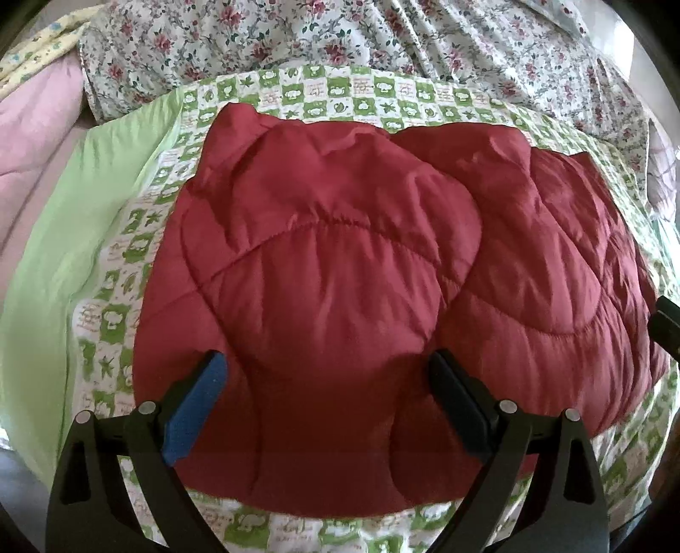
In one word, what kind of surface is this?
Bed
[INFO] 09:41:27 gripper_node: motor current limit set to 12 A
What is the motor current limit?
12 A
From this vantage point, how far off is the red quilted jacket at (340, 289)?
117 mm
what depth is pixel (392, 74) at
352 mm
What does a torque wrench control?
How tightly a fastener is turned.
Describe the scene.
A dark red quilted item lies on green and white checked fabric with a printed pattern. Floral fabric is bunched behind it, with plain light green and pink cloth at the left. Two black gripper fingers reach in from the bottom, one with a blue pad.
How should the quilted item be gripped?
Gently, by a fold or edge.
